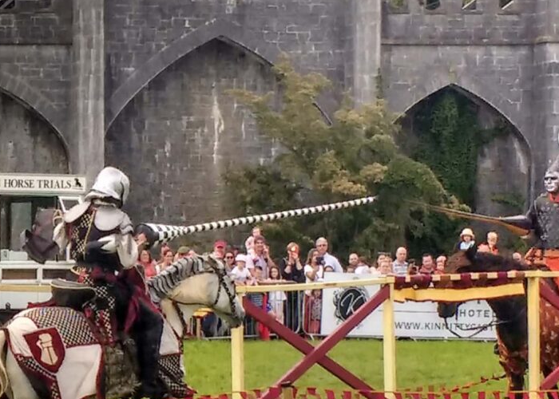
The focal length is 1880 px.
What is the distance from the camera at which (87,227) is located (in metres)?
13.0

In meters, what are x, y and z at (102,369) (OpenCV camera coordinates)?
(-1.20, 1.16, 12.77)

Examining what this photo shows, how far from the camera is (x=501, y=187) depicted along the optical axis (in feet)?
136

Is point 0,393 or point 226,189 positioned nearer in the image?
point 0,393

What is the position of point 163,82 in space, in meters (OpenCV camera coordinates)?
(-2.46, -2.48, 39.89)

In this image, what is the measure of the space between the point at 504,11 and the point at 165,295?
28023 millimetres

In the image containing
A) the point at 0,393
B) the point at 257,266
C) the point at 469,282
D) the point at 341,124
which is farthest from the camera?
the point at 341,124

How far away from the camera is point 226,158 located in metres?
40.1

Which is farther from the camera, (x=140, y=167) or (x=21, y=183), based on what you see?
(x=140, y=167)

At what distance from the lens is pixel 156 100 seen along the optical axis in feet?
131

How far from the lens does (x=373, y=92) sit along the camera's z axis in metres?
39.5

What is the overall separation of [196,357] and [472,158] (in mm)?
19502

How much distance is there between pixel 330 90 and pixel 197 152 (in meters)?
3.14

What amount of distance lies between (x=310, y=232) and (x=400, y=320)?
935cm

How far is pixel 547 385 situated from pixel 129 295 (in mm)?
4553

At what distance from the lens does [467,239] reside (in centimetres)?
1739

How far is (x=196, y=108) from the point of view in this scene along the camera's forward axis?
1580 inches

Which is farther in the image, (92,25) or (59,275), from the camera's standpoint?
(92,25)

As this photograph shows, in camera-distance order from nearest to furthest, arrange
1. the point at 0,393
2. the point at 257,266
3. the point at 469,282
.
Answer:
1. the point at 0,393
2. the point at 469,282
3. the point at 257,266

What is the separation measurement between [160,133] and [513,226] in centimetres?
2319

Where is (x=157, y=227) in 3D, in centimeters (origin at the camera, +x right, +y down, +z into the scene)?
(-84, 20, 1302)

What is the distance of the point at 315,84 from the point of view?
125ft

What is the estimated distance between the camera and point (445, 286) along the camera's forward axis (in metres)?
15.4
